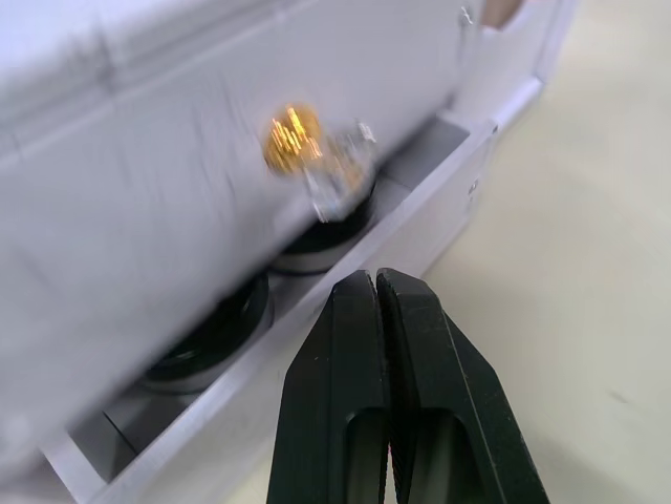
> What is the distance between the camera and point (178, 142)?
That's 2.5 inches.
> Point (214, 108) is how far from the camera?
Maybe 2.5 inches.
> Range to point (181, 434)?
3.2 inches or so.
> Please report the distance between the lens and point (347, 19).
Its depth is about 3.0 inches.
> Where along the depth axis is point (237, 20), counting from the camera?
It's about 2.4 inches away.
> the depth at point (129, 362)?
Roughly 3.0 inches.
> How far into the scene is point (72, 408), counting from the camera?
Roughly 2.9 inches from the viewpoint.
